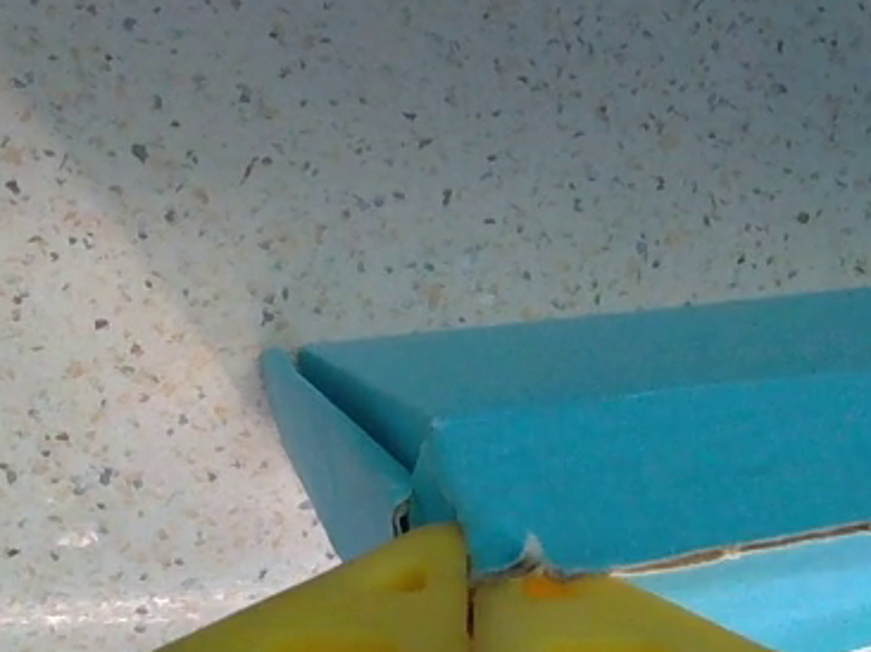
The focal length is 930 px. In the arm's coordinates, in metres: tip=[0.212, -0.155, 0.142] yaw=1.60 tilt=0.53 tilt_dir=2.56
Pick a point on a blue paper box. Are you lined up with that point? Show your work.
Blue paper box: pixel (850, 469)
Where the gripper would land: (384, 481)
Offset right in the picture ≈ 0.048 m
Offset up in the picture ≈ 0.008 m
Picture right, in the arm's axes = (cos(yaw), sin(yaw)) = (cos(1.60), sin(1.60)) = (-0.029, 1.000)
Picture up, in the arm's axes = (-sin(yaw), cos(yaw)) = (-1.000, -0.029)
Move = offset right × picture right + offset up × picture up = 0.048 × (-0.029, 1.000) + 0.008 × (-1.000, -0.029) = (-0.009, 0.048) m
New position = tip + move = (0.212, -0.155) + (-0.009, 0.048) = (0.203, -0.107) m
Length of the move = √((-0.009)² + 0.048²) = 0.049 m
Lined up (within 0.02 m)? 0.049 ≥ 0.02, so no
